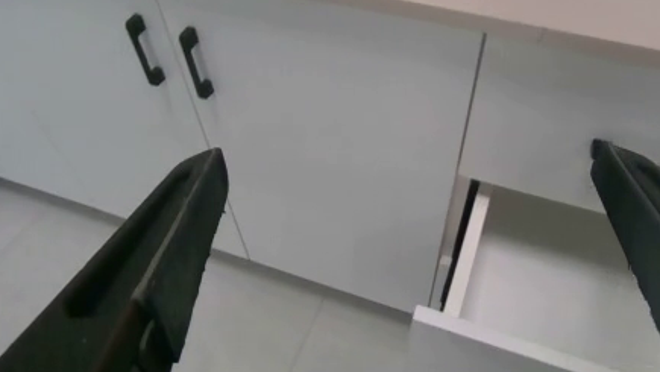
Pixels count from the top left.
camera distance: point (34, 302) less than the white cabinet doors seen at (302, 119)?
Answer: No
